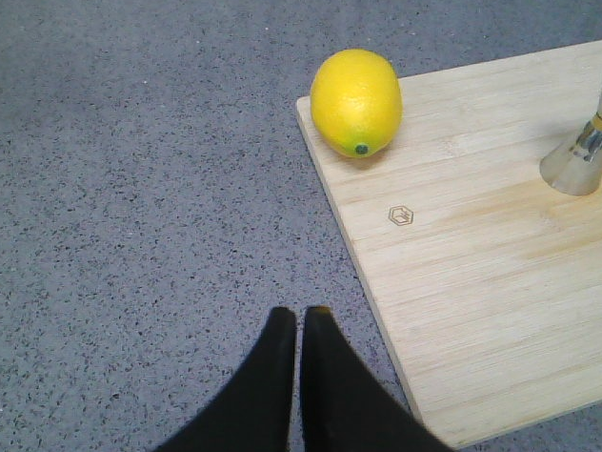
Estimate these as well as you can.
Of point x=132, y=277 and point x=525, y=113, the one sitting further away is point x=525, y=113.
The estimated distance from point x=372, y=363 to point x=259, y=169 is 17.2 centimetres.
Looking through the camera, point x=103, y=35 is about 47.7 centimetres away.
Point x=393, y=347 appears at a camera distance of 26.9 centimetres.
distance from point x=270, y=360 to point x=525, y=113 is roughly 36.8 centimetres
